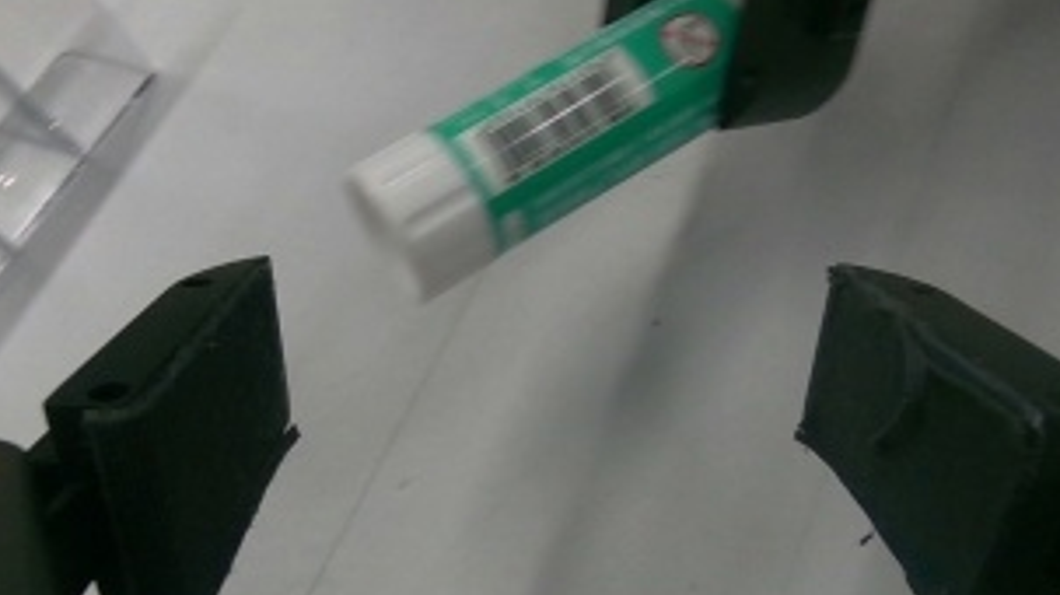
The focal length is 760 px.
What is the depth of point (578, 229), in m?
0.195
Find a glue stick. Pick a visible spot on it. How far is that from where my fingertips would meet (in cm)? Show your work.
Where the fingertips would meet: at (530, 348), depth: about 10.8 cm
Glue stick: at (526, 155), depth: about 12.0 cm
Ahead = object depth - fingertip depth = 12.0 - 10.8 = 1.2 cm
Right of the fingertips: about 0.0 cm
Down from the fingertips: about -3.1 cm
Total distance = sqrt(ahead^2 + right^2 + down^2) = sqrt(1.2^2 + 0.0^2 + (-3.1)^2) = 3.3 cm
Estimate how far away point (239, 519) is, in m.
0.096
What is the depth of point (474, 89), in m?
0.227
